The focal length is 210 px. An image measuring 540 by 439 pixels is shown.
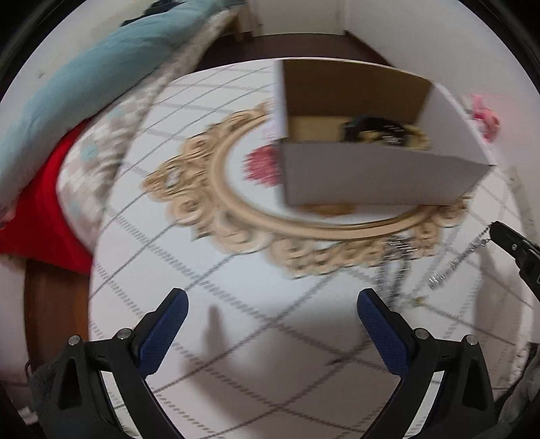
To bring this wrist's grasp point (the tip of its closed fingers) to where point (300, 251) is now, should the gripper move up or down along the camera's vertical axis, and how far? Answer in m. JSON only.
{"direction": "up", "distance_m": 0.019}

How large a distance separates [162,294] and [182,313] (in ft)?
0.19

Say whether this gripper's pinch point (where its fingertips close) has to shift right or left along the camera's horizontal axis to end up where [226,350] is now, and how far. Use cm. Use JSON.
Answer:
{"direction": "left", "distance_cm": 3.1}

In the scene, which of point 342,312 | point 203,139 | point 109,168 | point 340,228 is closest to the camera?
point 342,312

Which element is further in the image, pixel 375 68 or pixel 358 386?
pixel 375 68

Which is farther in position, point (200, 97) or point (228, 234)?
point (200, 97)

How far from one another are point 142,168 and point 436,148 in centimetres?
32.7

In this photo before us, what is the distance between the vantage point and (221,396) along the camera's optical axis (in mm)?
111

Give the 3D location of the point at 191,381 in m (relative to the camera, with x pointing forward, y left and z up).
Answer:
(0.116, 0.061, -0.114)

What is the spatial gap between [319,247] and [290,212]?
0.03 m

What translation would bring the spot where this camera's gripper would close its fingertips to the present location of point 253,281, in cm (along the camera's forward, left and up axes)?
(1.2, 1.2, -0.2)

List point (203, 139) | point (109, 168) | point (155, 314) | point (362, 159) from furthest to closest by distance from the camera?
point (109, 168)
point (203, 139)
point (362, 159)
point (155, 314)

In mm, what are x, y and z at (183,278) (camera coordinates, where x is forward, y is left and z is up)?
(147, 68, -38)

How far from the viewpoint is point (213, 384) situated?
0.379 ft

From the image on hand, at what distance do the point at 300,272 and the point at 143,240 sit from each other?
14.0 centimetres

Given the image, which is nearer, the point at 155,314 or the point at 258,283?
the point at 155,314

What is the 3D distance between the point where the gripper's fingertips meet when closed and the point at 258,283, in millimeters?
14

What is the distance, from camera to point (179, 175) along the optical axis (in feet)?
0.61

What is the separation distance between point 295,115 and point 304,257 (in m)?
0.15

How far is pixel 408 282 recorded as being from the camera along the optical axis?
5.09 inches

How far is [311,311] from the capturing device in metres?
0.13

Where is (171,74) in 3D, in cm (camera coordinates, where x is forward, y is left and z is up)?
(32.7, 22.4, 34.9)

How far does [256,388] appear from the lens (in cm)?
11.3

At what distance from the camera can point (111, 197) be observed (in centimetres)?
18.7

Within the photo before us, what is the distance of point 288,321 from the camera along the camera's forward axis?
0.427 feet

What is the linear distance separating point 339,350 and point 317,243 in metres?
0.08

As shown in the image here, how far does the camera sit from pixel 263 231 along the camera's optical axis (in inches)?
6.11
